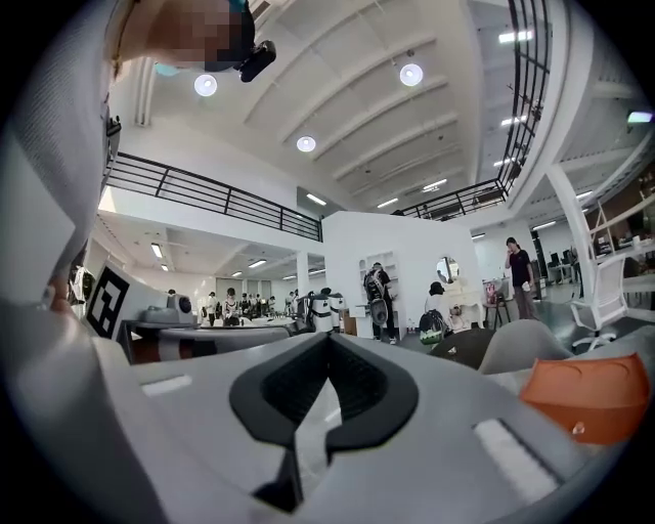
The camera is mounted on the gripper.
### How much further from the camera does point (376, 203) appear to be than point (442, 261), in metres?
5.19 m.

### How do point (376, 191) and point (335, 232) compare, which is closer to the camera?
Point (335, 232).

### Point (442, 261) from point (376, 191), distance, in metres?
5.57 m.

